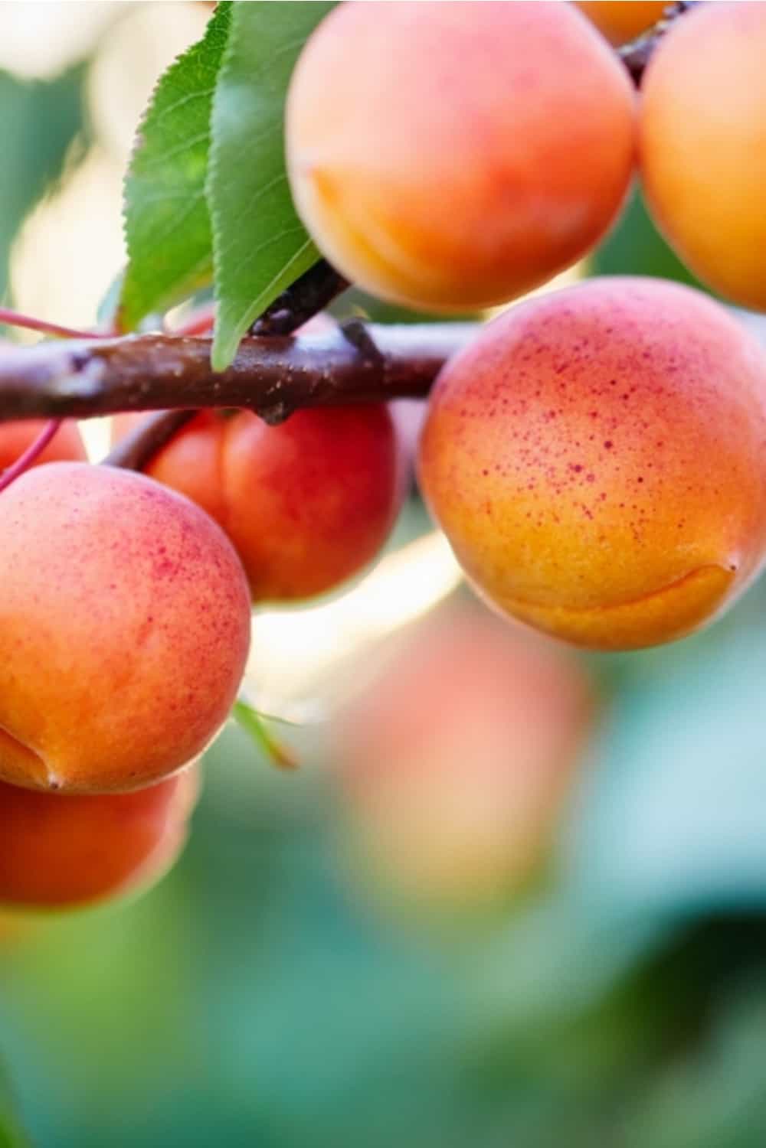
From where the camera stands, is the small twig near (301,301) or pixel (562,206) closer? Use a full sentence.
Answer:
Of the two, the small twig near (301,301) and pixel (562,206), the one nearest the camera is pixel (562,206).
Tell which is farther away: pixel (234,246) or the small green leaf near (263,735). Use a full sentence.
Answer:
From the camera's viewpoint, the farther of pixel (234,246) and the small green leaf near (263,735) is the small green leaf near (263,735).
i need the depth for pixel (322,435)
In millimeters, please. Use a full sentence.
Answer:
From where the picture was taken, pixel (322,435) is about 322 mm away.
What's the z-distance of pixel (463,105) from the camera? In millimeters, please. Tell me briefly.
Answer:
From the lens, pixel (463,105) is about 250 mm away.
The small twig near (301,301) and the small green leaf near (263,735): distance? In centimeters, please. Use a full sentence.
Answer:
The real-world distance between the small twig near (301,301) and the small green leaf near (263,735) is approximately 7.7 cm.
